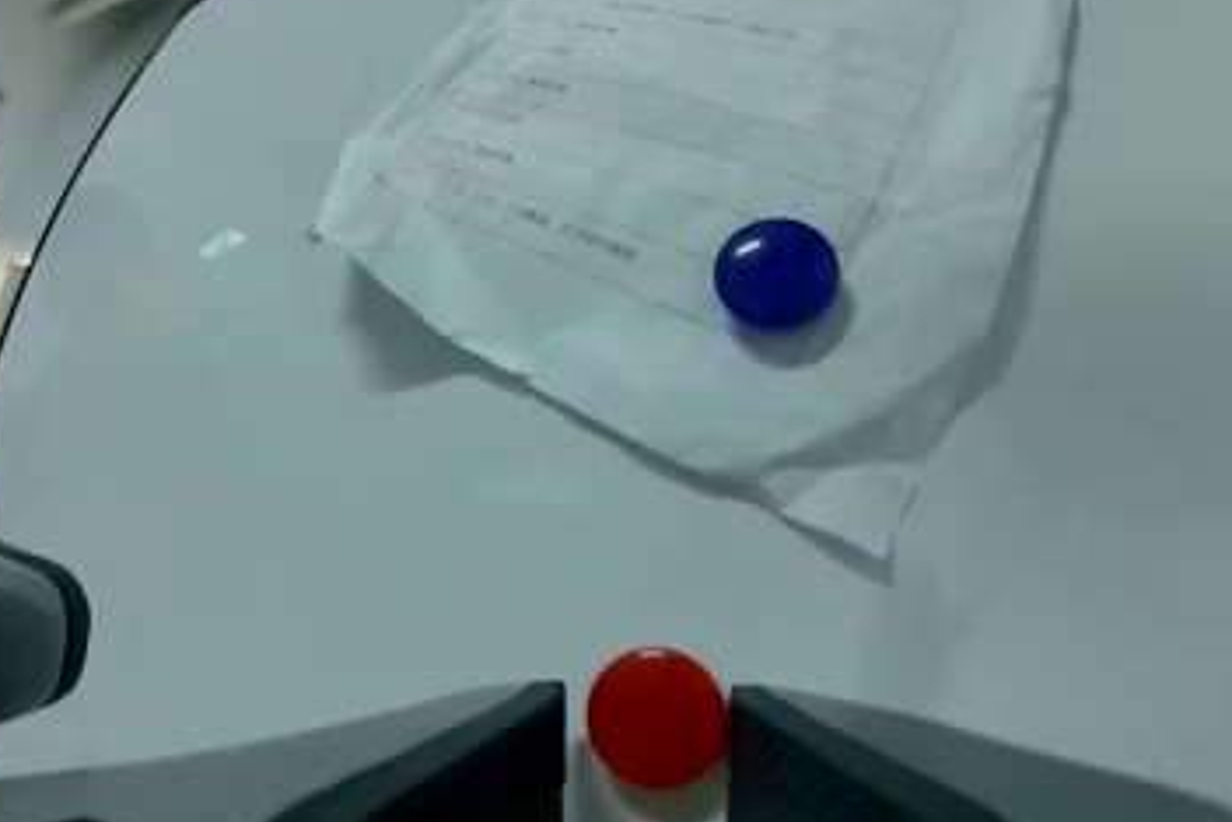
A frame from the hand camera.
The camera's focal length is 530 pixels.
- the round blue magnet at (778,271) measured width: 2.8 centimetres
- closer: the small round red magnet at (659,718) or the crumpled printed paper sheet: The small round red magnet
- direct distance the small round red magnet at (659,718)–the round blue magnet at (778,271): 10.6 centimetres
